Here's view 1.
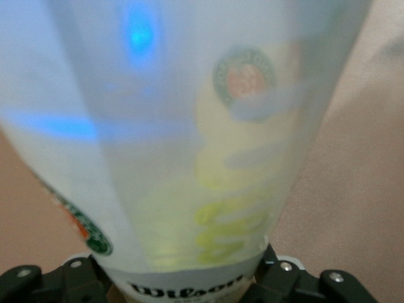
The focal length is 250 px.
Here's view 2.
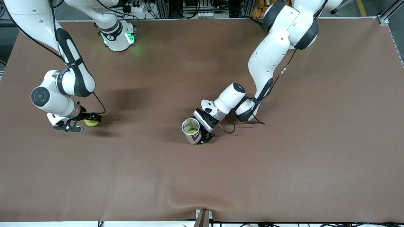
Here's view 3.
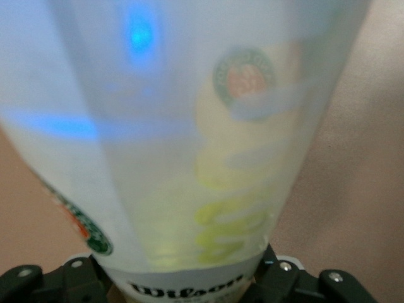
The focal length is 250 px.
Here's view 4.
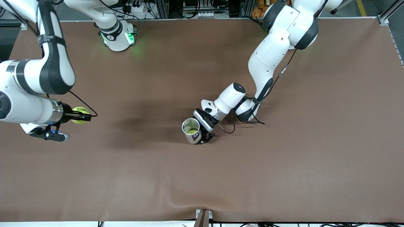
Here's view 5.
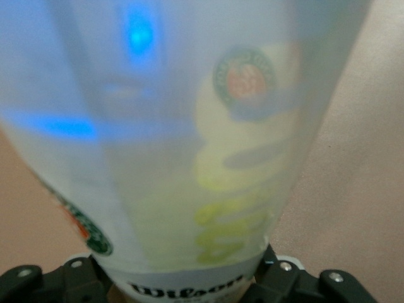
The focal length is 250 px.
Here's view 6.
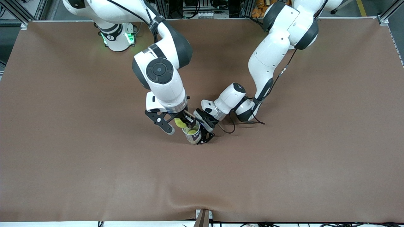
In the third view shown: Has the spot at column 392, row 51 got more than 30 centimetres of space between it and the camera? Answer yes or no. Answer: yes
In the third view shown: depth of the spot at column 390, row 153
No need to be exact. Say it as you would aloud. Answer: twenty-four centimetres
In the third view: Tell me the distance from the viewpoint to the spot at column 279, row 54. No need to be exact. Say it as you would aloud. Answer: eight centimetres
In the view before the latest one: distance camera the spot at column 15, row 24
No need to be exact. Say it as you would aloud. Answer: nine centimetres
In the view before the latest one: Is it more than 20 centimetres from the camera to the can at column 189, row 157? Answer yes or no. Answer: no
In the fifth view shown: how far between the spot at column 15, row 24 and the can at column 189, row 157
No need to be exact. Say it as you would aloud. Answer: nine centimetres
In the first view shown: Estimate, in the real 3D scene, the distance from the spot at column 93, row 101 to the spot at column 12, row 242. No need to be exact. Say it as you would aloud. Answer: seventeen centimetres
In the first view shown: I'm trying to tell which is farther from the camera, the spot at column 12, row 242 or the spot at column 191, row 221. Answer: the spot at column 12, row 242
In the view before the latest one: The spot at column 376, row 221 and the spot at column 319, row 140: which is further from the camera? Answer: the spot at column 319, row 140
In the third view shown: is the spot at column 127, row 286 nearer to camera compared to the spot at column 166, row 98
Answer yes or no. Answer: no
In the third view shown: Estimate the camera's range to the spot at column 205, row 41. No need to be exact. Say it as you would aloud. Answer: six centimetres
